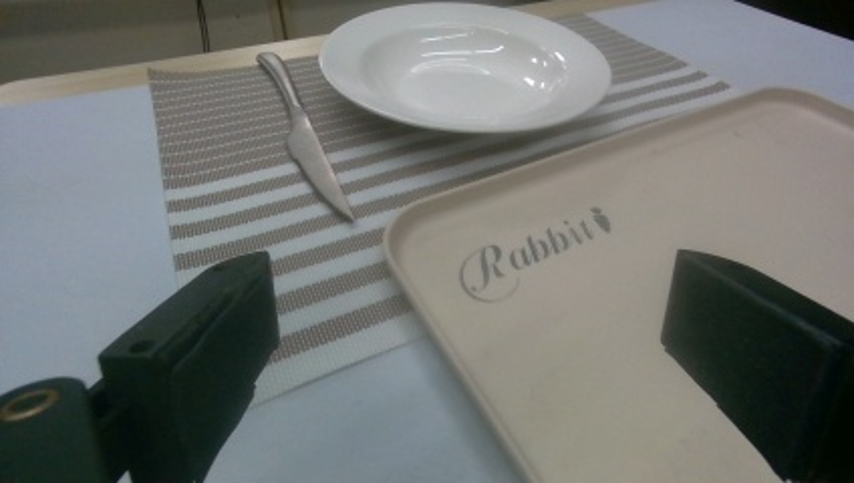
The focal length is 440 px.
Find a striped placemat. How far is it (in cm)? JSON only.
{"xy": [244, 206], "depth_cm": 24.8}
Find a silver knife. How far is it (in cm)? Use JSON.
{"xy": [301, 139], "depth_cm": 28.8}
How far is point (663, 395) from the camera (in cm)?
17.9
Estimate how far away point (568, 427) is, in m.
0.169
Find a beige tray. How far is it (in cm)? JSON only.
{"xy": [724, 182], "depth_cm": 27.9}
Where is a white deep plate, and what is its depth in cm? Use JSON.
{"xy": [460, 67], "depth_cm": 36.5}
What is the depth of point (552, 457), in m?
0.161
